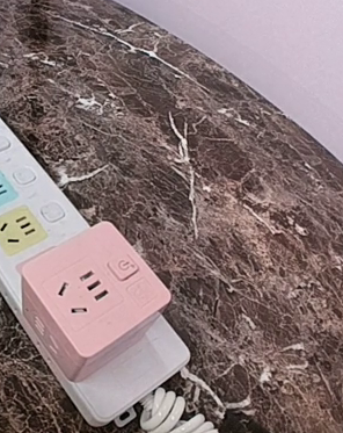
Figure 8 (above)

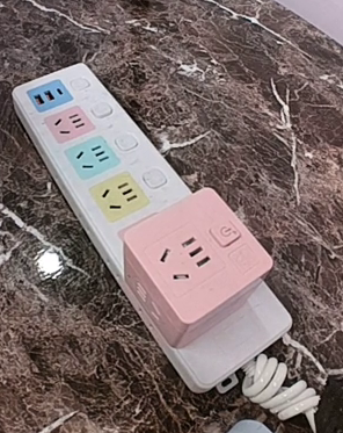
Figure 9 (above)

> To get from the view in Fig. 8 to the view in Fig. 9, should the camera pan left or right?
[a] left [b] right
a
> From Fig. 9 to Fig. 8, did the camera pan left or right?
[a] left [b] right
b
